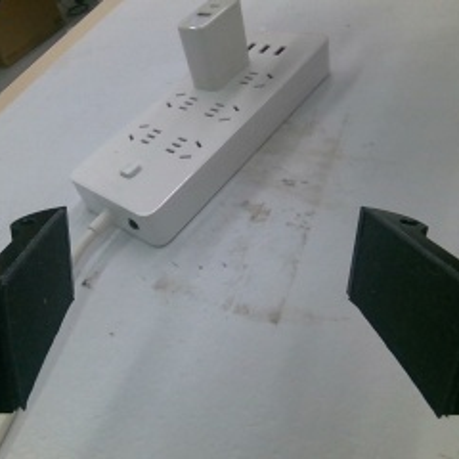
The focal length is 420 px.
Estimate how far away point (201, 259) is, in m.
0.25
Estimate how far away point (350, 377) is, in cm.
18.4
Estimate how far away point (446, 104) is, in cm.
27.9
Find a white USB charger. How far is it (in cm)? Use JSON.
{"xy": [213, 37], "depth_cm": 28.9}
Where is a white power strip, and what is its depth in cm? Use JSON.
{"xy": [203, 123], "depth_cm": 29.0}
